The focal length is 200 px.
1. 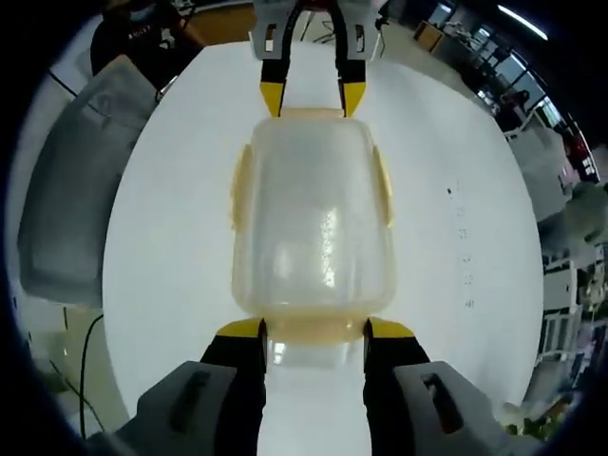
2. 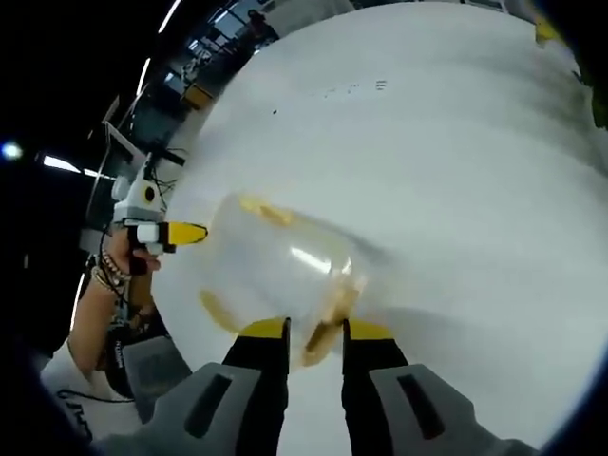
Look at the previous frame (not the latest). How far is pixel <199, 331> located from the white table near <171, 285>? It's about 2.6 inches.
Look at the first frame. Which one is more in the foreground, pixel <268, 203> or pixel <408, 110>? It's pixel <268, 203>.
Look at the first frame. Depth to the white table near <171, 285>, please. Approximately 7.8 inches.
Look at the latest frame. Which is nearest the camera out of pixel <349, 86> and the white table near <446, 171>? The white table near <446, 171> is closer to the camera.
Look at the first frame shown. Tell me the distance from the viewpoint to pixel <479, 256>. Maybe 11.2 inches.
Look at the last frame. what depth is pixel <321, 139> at 10.1 inches from the camera.
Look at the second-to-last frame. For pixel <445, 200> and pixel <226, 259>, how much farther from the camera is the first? Just about 3.0 inches.
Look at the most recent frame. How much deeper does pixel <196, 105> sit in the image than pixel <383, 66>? That's about 139.4 inches.
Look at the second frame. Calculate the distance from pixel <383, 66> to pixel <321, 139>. About 7.1 inches apart.
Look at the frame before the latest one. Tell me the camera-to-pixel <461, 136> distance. It's 15.0 inches away.
